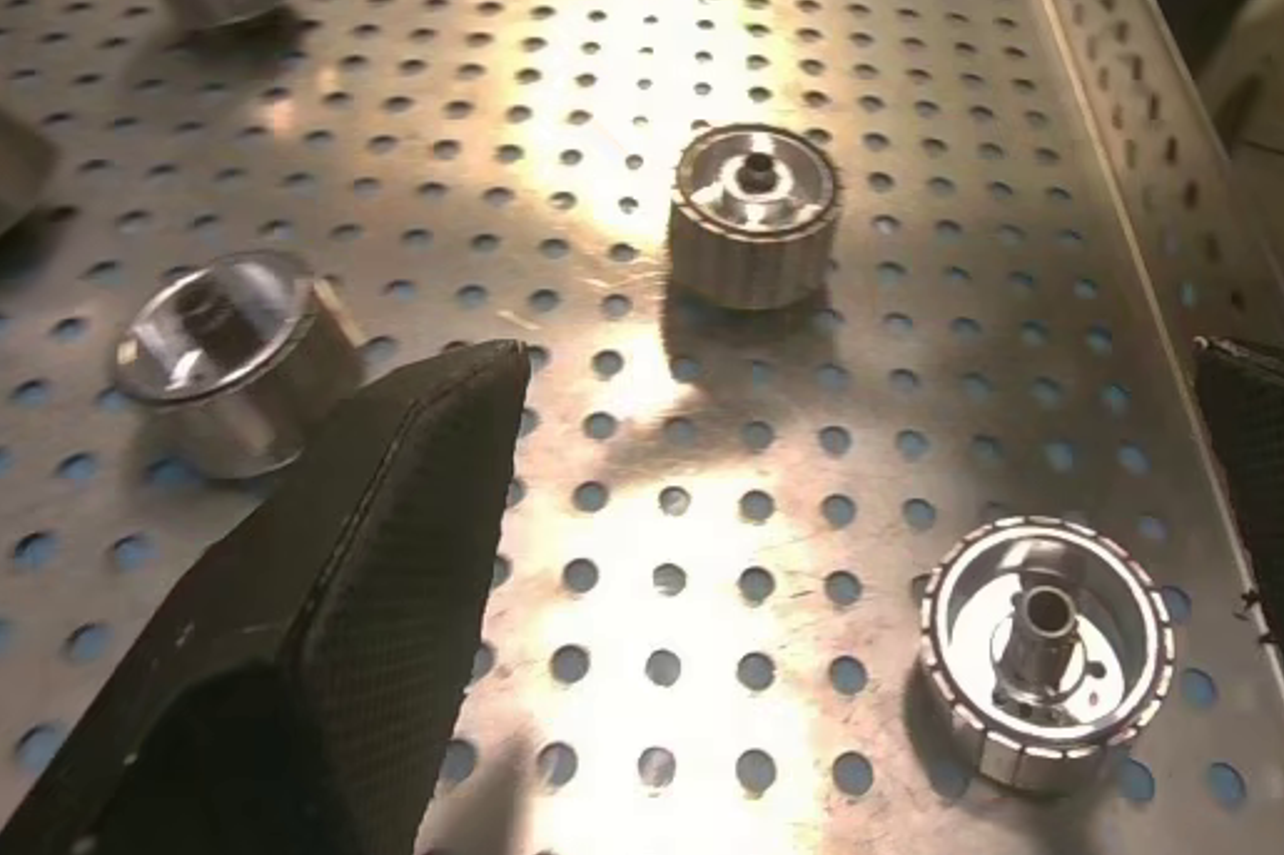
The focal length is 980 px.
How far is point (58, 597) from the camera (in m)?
0.158
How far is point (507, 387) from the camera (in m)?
0.097
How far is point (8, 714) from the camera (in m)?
0.146
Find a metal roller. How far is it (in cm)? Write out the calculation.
Location: (756, 203)
Endpoints: (754, 125), (754, 307)
Size in the image = 307 − 125 = 182 px
True size ≈ 3.9 cm
Distance from the camera = focal length × true size ÷ size in the image = 980 × 3.9 ÷ 182 = 21.0 cm
